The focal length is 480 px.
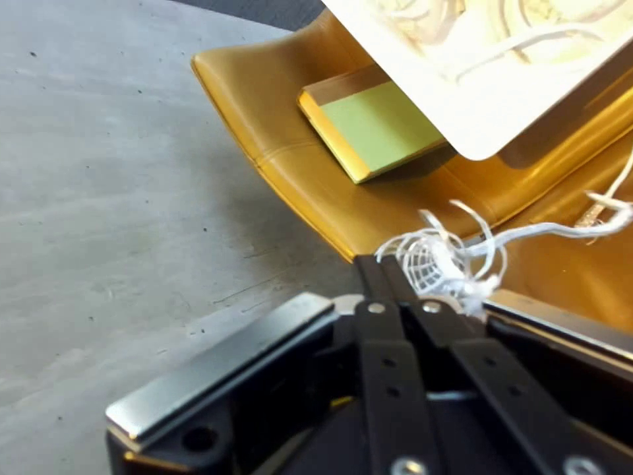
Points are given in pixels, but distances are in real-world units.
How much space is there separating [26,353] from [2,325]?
0.033m

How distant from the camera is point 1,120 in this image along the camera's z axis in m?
0.524

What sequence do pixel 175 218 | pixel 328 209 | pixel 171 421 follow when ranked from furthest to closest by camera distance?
pixel 175 218, pixel 328 209, pixel 171 421

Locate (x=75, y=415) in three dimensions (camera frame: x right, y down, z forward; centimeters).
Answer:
(-22.3, 16.5, 43.8)

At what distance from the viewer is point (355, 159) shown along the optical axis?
0.593 m

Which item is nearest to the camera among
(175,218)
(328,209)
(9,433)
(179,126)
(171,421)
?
(171,421)

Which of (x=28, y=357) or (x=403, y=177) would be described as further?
(x=403, y=177)

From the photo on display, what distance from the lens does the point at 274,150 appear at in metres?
0.572

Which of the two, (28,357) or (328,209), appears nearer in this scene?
(28,357)

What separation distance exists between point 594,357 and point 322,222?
0.429 metres

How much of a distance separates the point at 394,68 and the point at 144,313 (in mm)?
403

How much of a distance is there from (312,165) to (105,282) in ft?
0.896

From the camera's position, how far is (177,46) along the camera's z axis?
0.830 m

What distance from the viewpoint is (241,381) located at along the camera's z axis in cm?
10.0

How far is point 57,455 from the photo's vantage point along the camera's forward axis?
0.411 m

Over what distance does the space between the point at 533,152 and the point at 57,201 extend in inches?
23.08

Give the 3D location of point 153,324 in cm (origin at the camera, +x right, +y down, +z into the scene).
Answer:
(-18.6, 9.9, 54.4)

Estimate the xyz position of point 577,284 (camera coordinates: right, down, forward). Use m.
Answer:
(0.339, 0.062, 0.647)

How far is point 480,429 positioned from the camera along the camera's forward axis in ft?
0.290

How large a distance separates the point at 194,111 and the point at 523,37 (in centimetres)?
48.7

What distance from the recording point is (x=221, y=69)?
604mm

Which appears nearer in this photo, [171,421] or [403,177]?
[171,421]

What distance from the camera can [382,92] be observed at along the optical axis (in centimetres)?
64.9
